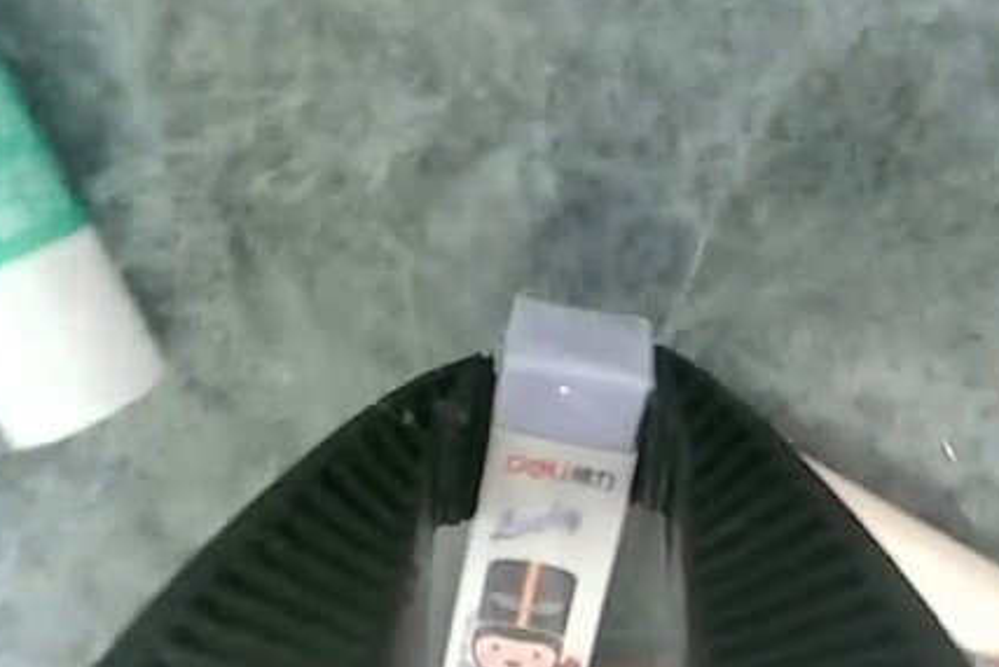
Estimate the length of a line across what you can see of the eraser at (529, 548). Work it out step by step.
Real span ~ 1.7 cm
Edges: (469, 537), (614, 565)
Apparent span = sqrt((614 - 469)**2 + (565 - 537)**2) = 148 px
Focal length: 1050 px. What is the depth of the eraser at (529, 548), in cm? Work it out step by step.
Distance = focal length * real span / apparent span = 1050 * 1.7 / 148 = 12.1 cm
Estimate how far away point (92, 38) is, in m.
0.127
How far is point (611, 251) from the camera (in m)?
0.132
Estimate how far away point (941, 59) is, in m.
0.122
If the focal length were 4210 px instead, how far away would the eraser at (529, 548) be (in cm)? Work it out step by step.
Distance = focal length * real span / apparent span = 4210 * 1.7 / 148 = 48.4 cm
